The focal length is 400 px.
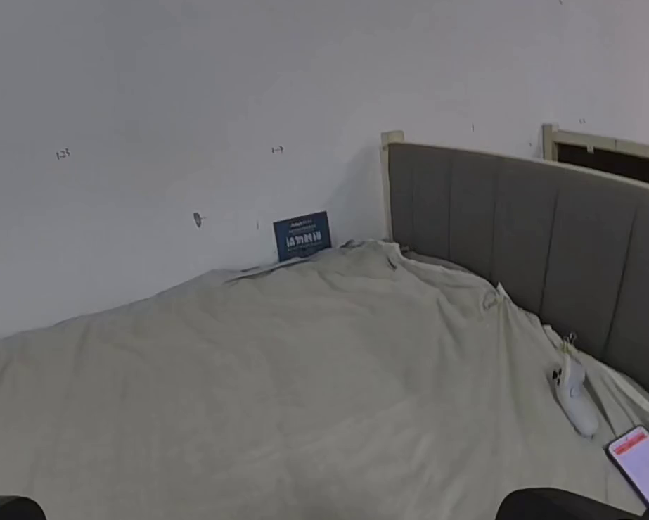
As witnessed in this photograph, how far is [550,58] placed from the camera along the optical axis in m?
1.416

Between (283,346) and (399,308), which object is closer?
(283,346)

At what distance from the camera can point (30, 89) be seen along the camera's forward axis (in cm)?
83.3

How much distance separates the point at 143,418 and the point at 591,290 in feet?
2.471

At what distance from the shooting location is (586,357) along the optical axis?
539mm

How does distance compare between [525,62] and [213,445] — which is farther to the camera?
[525,62]

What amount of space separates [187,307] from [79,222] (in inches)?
16.57

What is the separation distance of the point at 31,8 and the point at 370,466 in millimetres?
1321

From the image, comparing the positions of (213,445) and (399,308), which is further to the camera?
(399,308)

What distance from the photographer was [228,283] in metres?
1.073

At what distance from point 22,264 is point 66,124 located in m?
0.430

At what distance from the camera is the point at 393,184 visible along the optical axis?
115.7cm

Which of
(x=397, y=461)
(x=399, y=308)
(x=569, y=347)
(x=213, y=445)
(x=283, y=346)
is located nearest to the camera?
(x=397, y=461)

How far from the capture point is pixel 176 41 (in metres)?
0.955

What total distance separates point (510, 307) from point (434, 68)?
91.5 cm

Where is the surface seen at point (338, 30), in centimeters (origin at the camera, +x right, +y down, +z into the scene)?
(5.8, -70.1, 110.6)

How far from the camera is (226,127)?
1078 mm

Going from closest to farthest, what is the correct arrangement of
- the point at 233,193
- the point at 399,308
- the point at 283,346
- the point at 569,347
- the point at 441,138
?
the point at 569,347
the point at 283,346
the point at 399,308
the point at 233,193
the point at 441,138

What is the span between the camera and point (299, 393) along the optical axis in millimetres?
604

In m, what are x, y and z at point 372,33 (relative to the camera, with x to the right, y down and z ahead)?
(0.165, -0.717, 1.146)

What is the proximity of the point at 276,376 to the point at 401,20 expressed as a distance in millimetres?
1162

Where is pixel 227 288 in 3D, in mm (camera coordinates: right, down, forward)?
(-257, 75, 1039)

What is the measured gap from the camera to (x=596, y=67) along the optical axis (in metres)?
1.538
